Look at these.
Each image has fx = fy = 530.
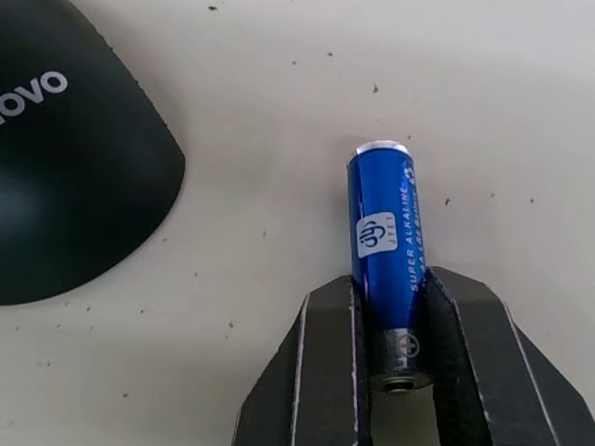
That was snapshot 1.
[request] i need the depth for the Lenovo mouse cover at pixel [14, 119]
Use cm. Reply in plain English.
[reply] In camera coordinates, the Lenovo mouse cover at pixel [14, 119] has a depth of 10.5 centimeters.
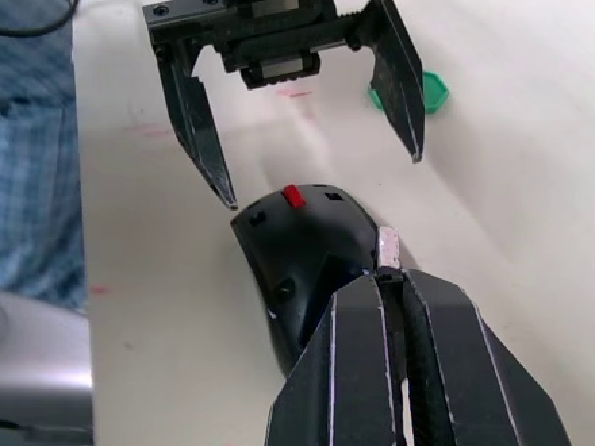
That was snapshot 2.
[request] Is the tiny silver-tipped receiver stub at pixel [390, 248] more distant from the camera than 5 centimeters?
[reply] Yes.
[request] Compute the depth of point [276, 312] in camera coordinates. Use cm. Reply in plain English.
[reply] The camera depth at point [276, 312] is 19.9 centimeters.
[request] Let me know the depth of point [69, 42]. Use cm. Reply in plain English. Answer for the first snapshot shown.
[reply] From where the picture was taken, point [69, 42] is about 11.6 centimeters away.
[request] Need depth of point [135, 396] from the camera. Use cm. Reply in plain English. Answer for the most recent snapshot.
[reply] Point [135, 396] has a depth from the camera of 21.1 centimeters.
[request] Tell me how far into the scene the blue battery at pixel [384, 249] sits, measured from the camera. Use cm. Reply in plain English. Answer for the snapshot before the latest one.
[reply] The distance from the camera to the blue battery at pixel [384, 249] is 9.6 centimeters.
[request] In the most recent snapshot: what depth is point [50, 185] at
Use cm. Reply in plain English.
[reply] From the lens, point [50, 185] is about 77.4 centimeters away.
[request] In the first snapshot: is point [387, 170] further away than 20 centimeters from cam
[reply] No.
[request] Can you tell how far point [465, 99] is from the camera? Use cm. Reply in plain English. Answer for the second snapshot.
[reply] The range from the camera to point [465, 99] is 32.3 centimeters.
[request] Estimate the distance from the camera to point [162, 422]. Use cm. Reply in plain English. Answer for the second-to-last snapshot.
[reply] The camera is separated from point [162, 422] by 9.5 centimeters.
